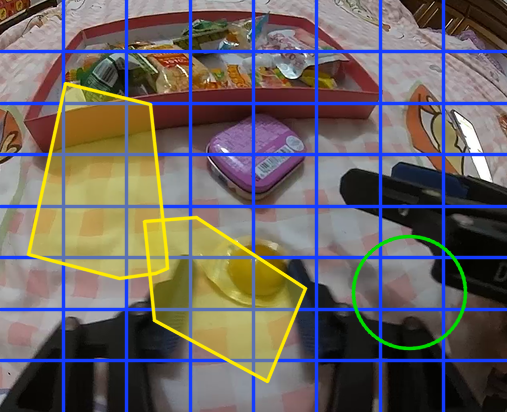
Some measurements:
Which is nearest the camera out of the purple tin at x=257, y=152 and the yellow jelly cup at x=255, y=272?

Going with the yellow jelly cup.

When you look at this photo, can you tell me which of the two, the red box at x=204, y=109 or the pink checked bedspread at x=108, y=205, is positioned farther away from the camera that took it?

The red box, it's more distant.

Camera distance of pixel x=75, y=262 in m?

It's roughly 0.106 meters from the lens.

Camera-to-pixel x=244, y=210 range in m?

0.137 meters from the camera.

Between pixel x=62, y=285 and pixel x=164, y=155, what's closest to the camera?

Pixel x=62, y=285 is closest.

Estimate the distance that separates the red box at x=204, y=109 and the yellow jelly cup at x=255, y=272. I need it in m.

approx 0.104 meters

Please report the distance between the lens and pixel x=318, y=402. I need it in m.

Looks like 0.083 meters.

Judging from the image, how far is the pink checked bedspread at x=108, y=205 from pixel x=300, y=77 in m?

Approximately 0.180 meters.

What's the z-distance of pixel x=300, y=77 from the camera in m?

Estimated at 0.189 meters.

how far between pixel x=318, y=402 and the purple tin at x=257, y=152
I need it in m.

Roughly 0.137 meters in a straight line.

